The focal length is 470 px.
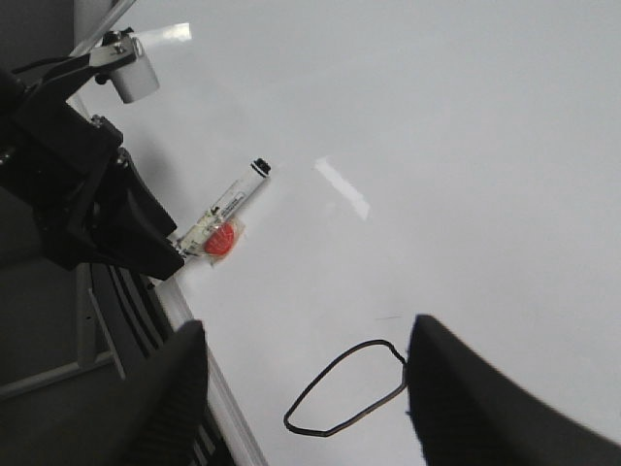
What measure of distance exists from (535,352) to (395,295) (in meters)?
0.086

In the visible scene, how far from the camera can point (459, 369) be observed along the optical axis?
8.6 cm

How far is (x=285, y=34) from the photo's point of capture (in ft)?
1.343

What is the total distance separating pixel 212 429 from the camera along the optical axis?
0.343m

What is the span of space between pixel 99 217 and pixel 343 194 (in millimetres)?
163

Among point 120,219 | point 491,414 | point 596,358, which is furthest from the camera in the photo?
point 120,219

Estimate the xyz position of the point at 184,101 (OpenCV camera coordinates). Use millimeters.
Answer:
(-122, -114, 449)

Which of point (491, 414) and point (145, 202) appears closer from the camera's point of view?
point (491, 414)

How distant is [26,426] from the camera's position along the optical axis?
107.3 centimetres

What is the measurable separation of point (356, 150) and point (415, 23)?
0.102 meters

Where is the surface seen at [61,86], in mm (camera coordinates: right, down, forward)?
(-141, -76, 267)

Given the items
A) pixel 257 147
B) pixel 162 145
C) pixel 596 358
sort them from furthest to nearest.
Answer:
1. pixel 162 145
2. pixel 257 147
3. pixel 596 358

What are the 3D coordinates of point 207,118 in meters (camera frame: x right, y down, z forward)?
(-0.097, -0.094, 0.430)

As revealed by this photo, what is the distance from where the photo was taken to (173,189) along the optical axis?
16.82 inches

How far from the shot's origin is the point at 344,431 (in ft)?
0.999

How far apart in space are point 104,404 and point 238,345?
288 millimetres

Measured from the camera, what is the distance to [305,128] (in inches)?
14.82

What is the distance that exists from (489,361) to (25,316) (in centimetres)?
128.5

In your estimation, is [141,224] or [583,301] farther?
[141,224]

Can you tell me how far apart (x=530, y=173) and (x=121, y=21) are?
0.460 meters

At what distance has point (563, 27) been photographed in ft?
0.969

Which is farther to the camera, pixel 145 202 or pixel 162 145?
pixel 162 145

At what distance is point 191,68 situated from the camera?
1.494ft
